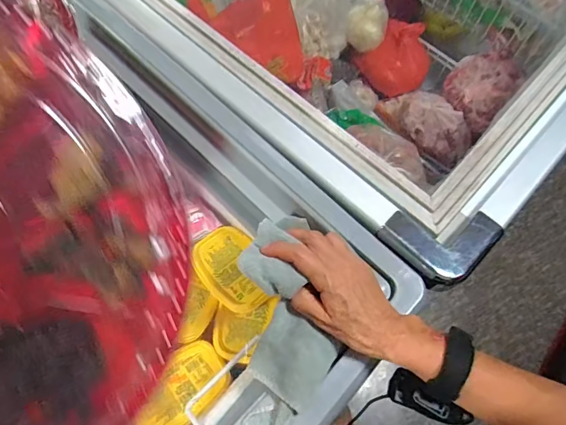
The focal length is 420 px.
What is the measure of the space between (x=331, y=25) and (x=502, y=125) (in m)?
0.567

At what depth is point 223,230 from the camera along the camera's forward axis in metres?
0.586

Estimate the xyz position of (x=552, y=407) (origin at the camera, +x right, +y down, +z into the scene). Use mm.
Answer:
(216, 156, 337)

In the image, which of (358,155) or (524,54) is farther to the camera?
(524,54)

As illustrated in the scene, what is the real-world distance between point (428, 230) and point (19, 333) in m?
0.465

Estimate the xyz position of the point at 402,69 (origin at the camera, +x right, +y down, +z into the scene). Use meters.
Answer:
(0.288, -0.343, 1.013)

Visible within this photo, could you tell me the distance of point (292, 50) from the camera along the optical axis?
0.881 metres

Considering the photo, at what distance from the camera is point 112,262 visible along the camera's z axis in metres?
0.217

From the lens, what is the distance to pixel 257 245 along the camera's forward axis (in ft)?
1.437

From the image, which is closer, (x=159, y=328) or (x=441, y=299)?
(x=159, y=328)

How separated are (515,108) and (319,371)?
0.480 metres

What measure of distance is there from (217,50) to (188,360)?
0.447 m

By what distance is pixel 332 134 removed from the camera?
0.601 meters

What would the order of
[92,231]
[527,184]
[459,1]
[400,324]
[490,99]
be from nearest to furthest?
[92,231] → [400,324] → [527,184] → [490,99] → [459,1]

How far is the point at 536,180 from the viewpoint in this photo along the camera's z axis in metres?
0.530

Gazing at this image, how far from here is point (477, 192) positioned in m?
0.560

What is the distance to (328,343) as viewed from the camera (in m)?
0.414

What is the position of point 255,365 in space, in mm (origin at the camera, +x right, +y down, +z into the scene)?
(-27, 151, 416)

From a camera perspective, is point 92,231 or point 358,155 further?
point 358,155

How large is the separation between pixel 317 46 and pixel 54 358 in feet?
3.151

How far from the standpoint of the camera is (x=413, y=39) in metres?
1.012

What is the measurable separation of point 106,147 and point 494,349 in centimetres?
145.2

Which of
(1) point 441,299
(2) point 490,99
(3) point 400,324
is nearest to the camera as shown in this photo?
(3) point 400,324
